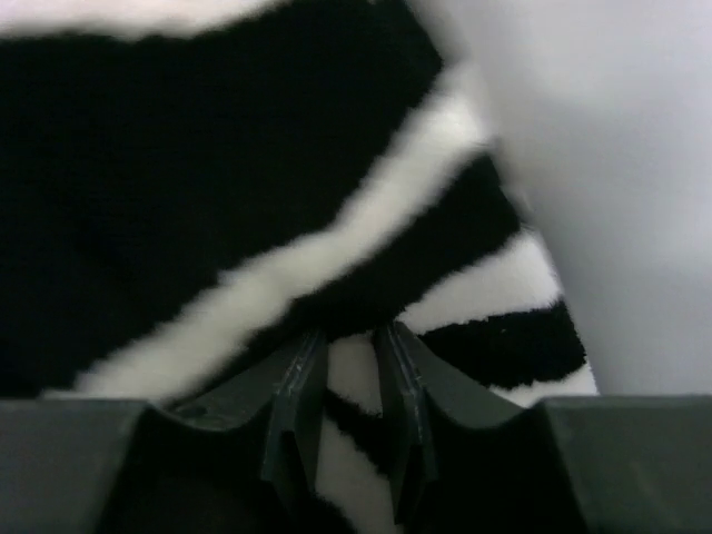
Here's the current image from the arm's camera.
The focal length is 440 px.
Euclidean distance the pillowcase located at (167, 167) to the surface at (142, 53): 0.032 meters
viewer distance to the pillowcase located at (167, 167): 0.125 meters
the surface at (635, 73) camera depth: 0.117 meters
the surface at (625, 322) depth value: 0.134 meters
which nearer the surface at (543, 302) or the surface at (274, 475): the surface at (274, 475)
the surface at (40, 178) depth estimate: 0.127 meters
